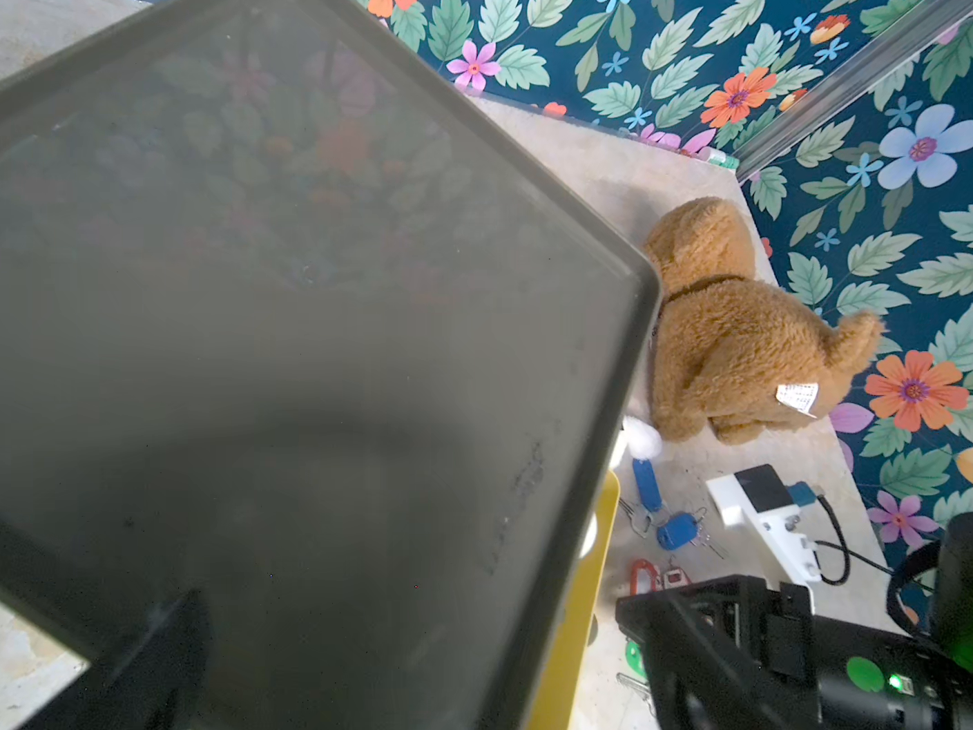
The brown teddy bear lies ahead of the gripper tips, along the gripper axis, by 293 mm.
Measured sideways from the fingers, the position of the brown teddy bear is 265 mm to the right.
